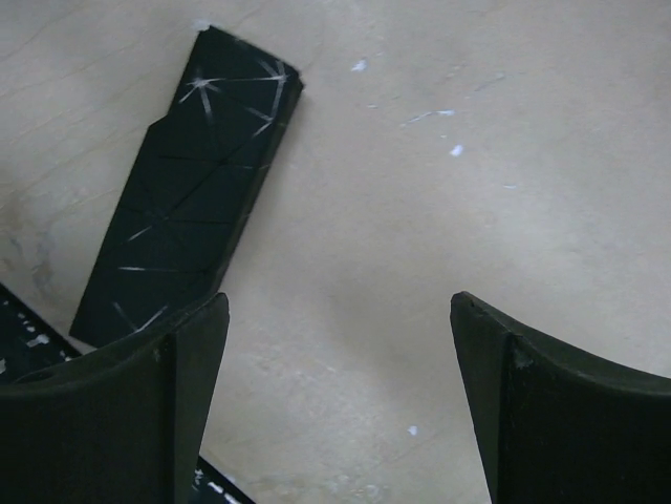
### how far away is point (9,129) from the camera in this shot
22.2cm

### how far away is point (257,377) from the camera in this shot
23.8cm

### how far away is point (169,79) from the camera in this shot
22.2cm

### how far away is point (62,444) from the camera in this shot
6.3cm

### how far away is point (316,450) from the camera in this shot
24.3cm

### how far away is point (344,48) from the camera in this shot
22.4cm

